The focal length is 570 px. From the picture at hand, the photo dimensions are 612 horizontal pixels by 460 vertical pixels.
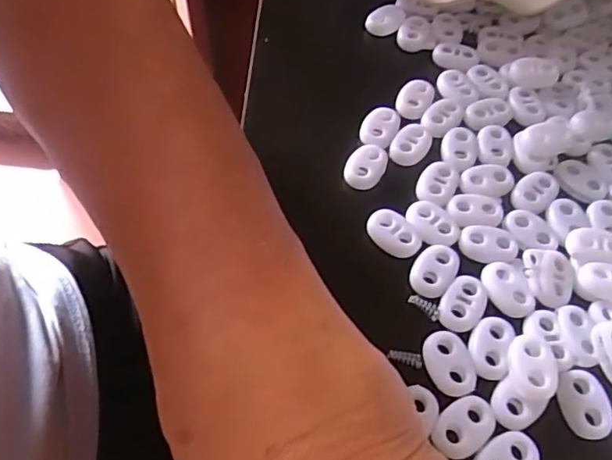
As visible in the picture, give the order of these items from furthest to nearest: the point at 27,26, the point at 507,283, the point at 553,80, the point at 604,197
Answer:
the point at 553,80 > the point at 604,197 > the point at 507,283 > the point at 27,26

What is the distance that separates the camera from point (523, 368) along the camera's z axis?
18.8cm

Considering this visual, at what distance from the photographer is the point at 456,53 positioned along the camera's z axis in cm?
27.7

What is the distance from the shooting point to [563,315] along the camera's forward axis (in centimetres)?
20.3

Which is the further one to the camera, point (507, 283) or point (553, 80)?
point (553, 80)

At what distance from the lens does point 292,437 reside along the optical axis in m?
0.119

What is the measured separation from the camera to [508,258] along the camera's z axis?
0.711 feet

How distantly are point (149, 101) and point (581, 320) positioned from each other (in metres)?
0.163

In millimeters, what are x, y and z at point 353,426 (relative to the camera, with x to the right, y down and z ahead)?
(10, 43, 124)

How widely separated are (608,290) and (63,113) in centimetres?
19.3

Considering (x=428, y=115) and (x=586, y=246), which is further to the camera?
(x=428, y=115)

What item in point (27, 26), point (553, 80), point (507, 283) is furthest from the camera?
point (553, 80)

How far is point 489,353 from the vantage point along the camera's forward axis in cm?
19.6

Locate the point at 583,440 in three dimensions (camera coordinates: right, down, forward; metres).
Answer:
(0.091, 0.069, 0.185)

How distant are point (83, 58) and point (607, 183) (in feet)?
0.685

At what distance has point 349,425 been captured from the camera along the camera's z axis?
12.4 centimetres

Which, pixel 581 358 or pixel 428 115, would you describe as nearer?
pixel 581 358

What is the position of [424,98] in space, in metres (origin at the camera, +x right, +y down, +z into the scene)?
(0.054, -0.060, 0.258)

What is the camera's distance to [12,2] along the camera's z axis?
0.183m

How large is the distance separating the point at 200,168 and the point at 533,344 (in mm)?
124

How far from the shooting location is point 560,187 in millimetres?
237

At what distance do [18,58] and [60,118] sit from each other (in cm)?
3.2
